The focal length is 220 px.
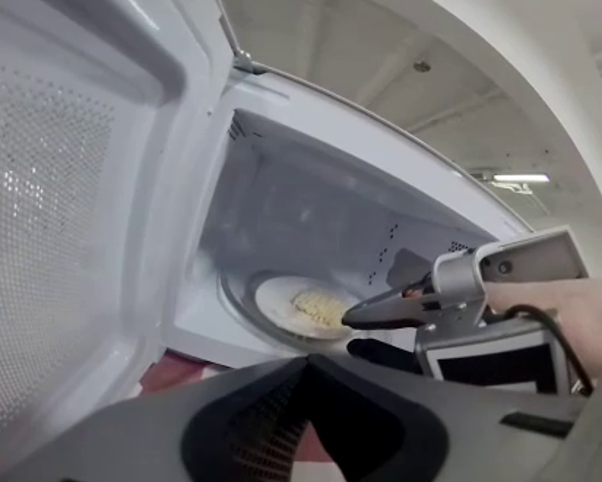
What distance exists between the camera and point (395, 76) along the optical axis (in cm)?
227.8

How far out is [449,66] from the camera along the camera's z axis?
174.8 centimetres

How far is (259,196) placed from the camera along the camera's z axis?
384 millimetres

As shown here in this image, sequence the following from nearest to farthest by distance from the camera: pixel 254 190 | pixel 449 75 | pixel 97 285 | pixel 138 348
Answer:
pixel 97 285, pixel 138 348, pixel 254 190, pixel 449 75

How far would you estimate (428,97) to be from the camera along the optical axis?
2.356 metres

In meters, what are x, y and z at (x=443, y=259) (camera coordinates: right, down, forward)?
(0.088, 0.011, 0.123)

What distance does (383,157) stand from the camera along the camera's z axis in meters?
0.147

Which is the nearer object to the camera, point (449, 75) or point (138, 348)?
point (138, 348)

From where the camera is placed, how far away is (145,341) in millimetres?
125

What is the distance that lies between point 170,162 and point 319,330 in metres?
0.203

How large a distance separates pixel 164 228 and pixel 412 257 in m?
0.328

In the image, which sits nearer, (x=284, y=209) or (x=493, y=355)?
(x=493, y=355)

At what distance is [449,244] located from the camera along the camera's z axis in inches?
10.18

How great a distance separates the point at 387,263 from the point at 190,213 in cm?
33.8

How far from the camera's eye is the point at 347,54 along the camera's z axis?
88.10 inches

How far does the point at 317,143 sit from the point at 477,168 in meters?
4.894

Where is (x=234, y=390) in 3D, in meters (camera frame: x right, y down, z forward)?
(-0.024, 0.055, 0.069)
